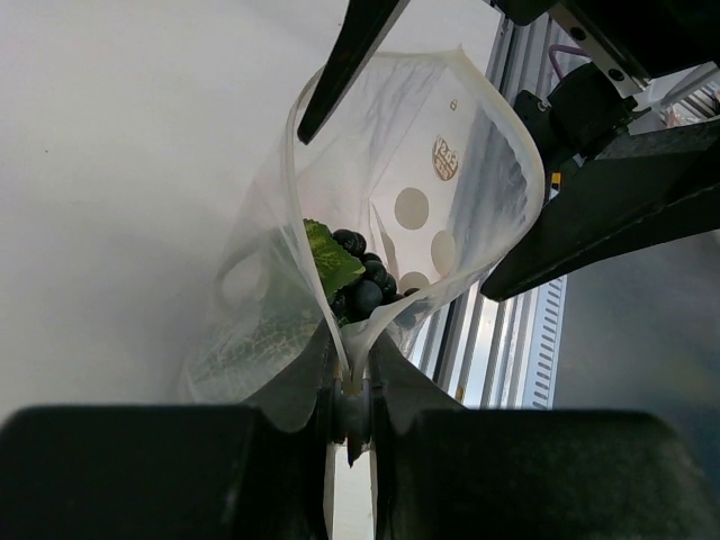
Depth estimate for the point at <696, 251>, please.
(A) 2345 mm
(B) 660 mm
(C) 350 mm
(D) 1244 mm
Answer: B
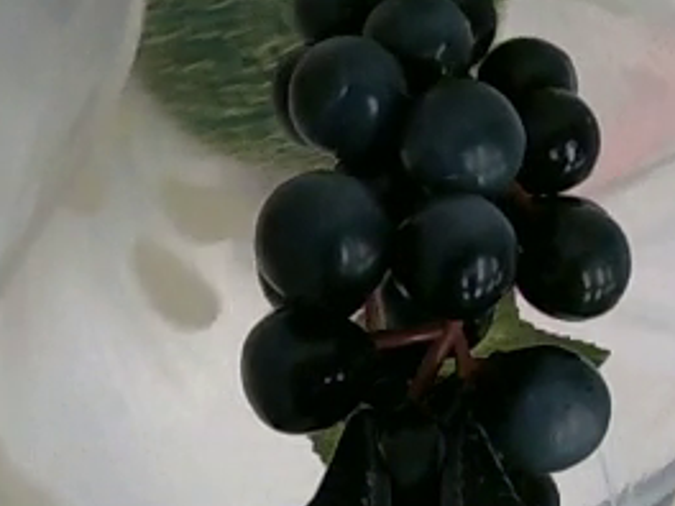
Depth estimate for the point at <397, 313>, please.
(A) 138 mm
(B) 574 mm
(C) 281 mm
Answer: A
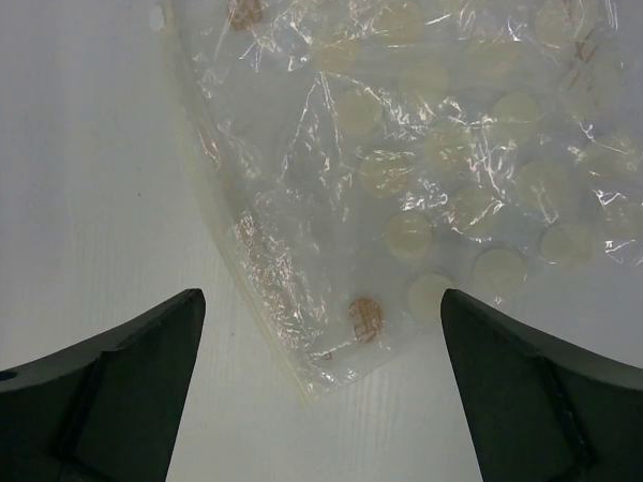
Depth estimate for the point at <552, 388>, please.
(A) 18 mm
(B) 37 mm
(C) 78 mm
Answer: C
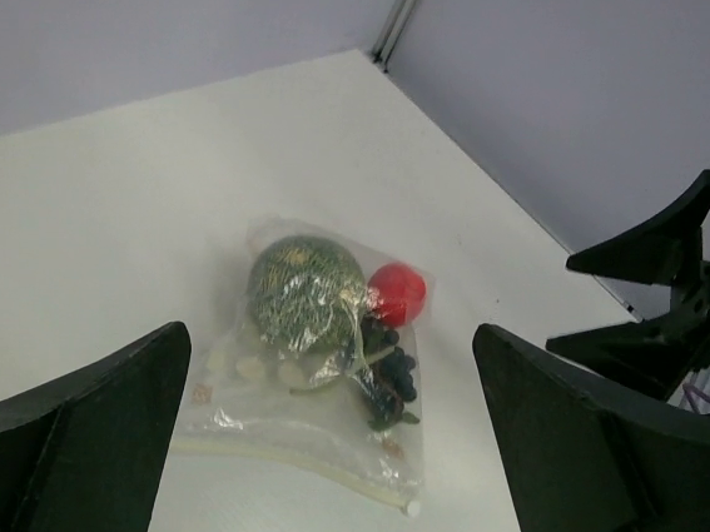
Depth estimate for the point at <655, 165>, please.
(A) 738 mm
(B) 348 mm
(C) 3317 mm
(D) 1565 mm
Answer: A
